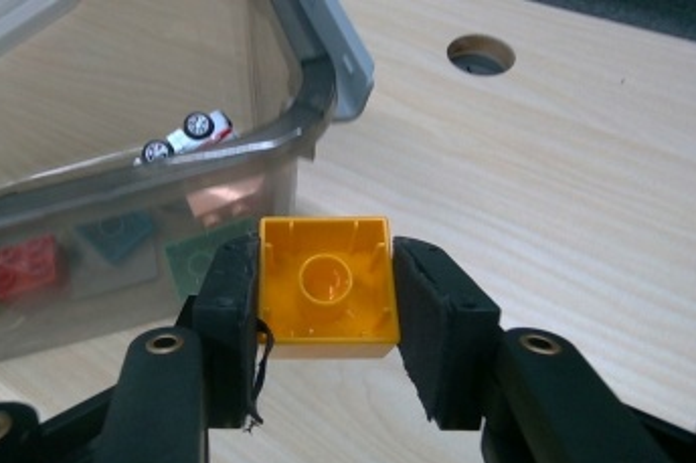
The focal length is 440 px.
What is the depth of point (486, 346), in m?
0.073
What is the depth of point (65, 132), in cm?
31.4
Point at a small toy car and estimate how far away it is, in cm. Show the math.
Location: (207, 128)
Opposite edges: (144, 147), (228, 119)
Size in the image = √((228 - 144)² + (147 - 119)²) = 89 px
Real size ≈ 4.9 cm
Distance from the camera = focal length · real size / size in the image = 440 · 4.9 / 89 = 24.2 cm
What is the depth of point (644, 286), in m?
0.231
